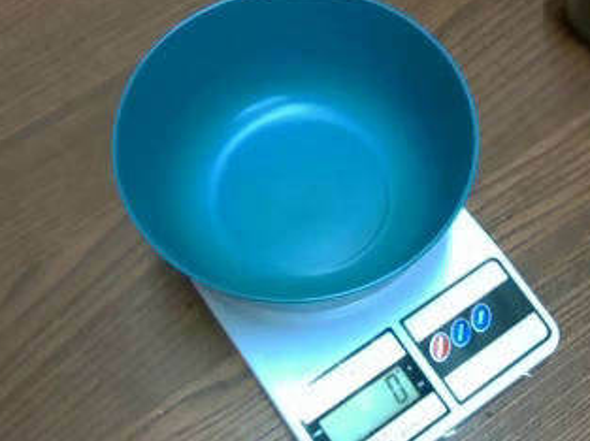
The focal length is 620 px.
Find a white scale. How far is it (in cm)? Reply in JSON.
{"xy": [381, 366], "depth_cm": 32.7}
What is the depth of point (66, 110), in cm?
40.1
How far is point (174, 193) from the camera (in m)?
0.319
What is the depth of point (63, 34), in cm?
42.2
